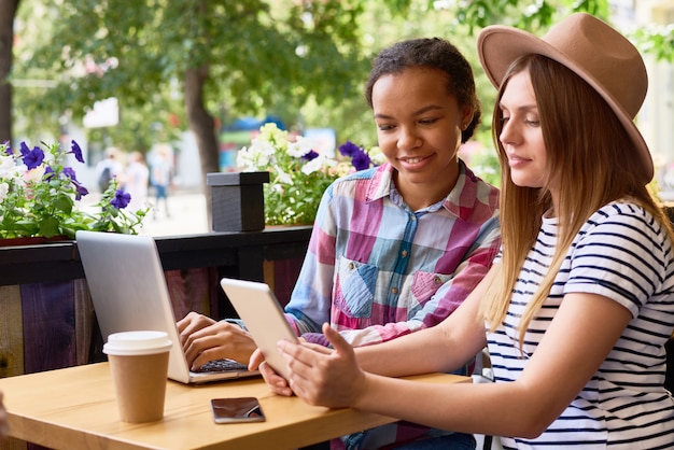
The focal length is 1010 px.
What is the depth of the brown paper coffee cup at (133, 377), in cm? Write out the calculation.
Edge pixels: (137, 330), (137, 423)
Actual size across the line of sight ≈ 17.3 cm
Size in the image = 423 − 330 = 93 px
Distance = focal length × actual size / size in the image = 1010 × 17.3 / 93 = 187.9 cm
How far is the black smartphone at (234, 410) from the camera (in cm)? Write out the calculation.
Edge pixels: (212, 411), (262, 409)
Actual size across the line of sight ≈ 9.6 cm
Size in the image = √((262 − 212)² + (411 − 409)²) = 50 px
Distance = focal length × actual size / size in the image = 1010 × 9.6 / 50 = 193.9 cm
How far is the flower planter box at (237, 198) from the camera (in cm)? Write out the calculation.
Edge pixels: (206, 177), (269, 178)
Actual size across the line of sight ≈ 21.7 cm
Size in the image = √((269 − 206)² + (178 − 177)²) = 63 px
Distance = focal length × actual size / size in the image = 1010 × 21.7 / 63 = 347.9 cm
